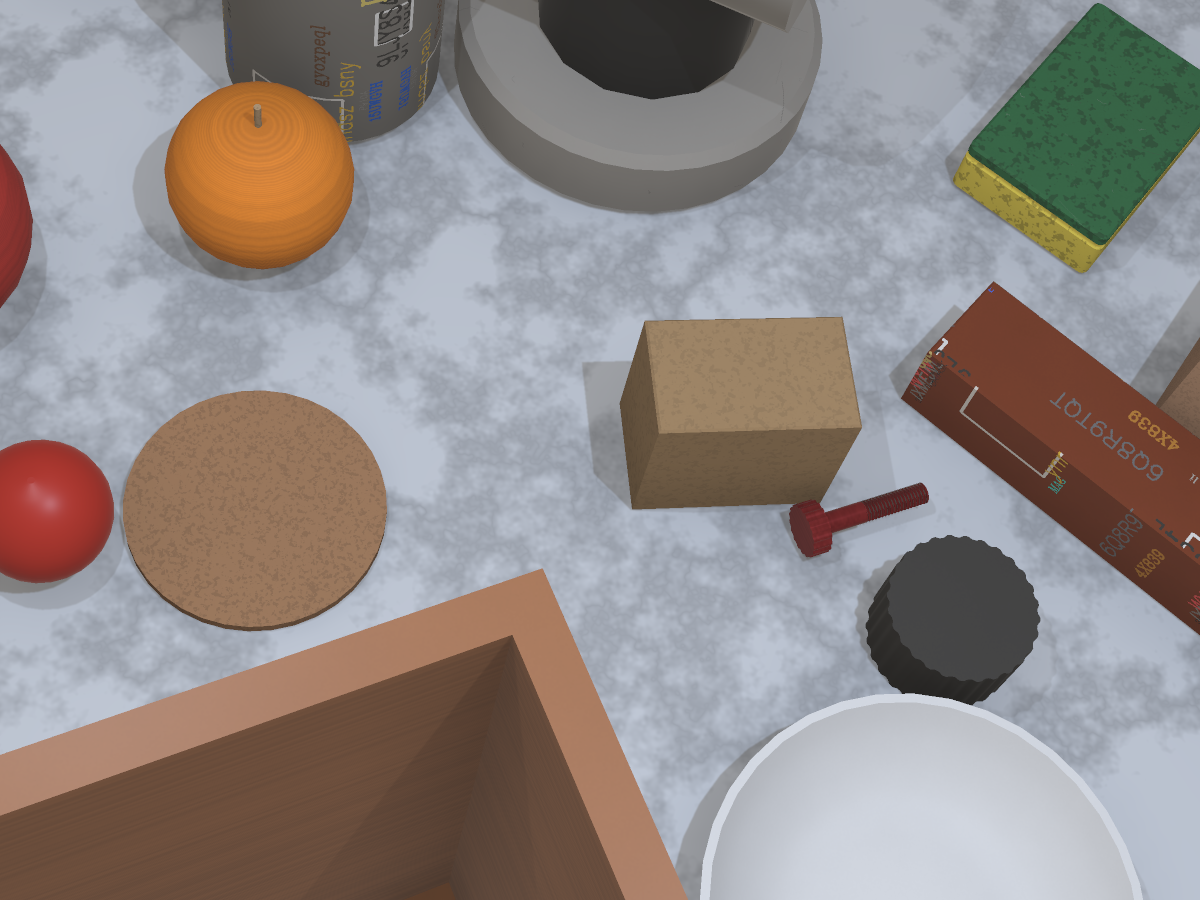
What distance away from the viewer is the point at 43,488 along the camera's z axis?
0.60 metres

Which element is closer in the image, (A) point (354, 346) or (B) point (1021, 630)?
(B) point (1021, 630)

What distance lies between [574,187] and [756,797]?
0.793 feet

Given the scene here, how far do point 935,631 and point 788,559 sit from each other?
6.2cm

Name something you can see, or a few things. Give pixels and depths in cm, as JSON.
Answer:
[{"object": "ball", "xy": [51, 511], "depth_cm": 60.2}, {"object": "sponge", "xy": [1085, 137], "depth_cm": 74.4}]

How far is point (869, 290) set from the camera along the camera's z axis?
28.80 inches

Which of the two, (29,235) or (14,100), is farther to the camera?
(14,100)

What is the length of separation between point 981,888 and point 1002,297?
209 mm

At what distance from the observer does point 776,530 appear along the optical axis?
0.68 metres

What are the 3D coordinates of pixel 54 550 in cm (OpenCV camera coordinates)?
(-17.1, 3.2, 60.5)

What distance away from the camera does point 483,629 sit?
0.41 m

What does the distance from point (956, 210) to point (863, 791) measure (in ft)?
0.80

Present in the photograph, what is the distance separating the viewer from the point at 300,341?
68.9 centimetres

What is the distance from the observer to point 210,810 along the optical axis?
17.24 inches

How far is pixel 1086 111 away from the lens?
75.0 cm

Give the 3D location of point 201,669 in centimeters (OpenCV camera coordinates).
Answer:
(-13.0, 7.2, 63.1)

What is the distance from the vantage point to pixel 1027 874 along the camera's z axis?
631mm
